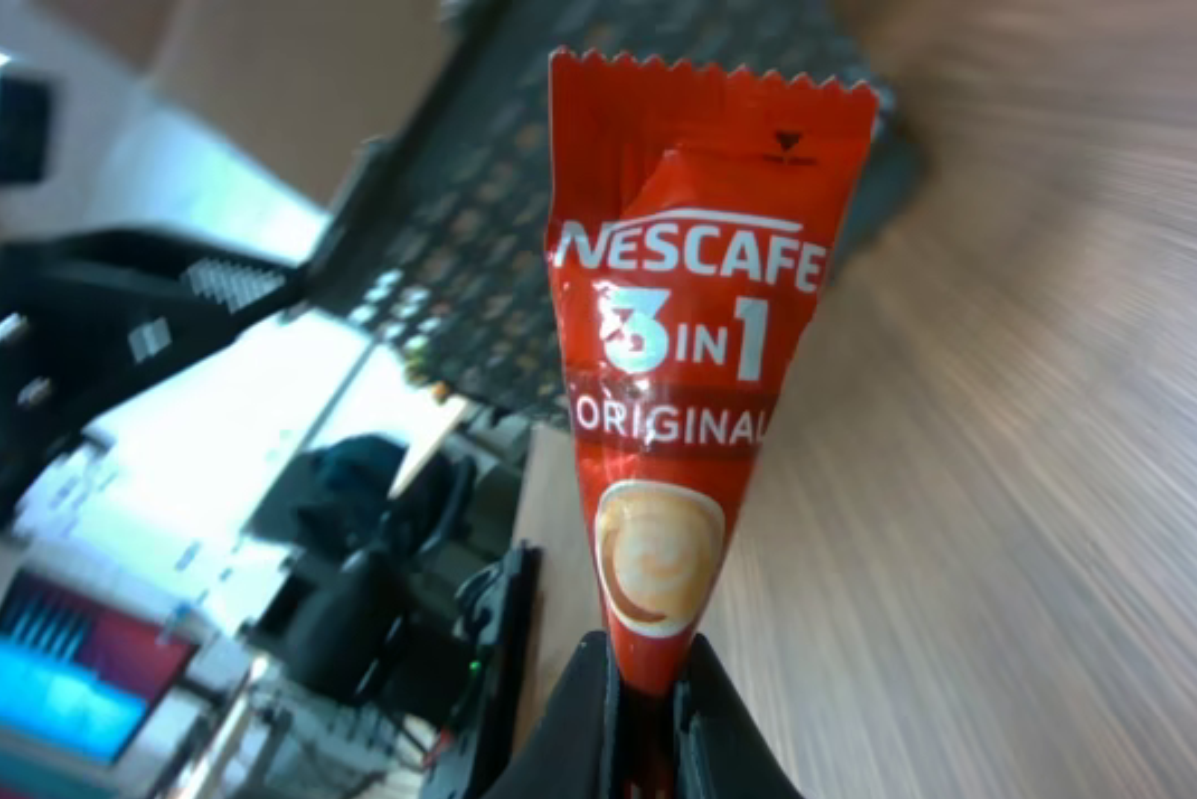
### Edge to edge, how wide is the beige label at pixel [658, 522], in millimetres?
Roughly 13 mm.

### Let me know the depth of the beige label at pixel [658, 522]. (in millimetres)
Roughly 76 mm.

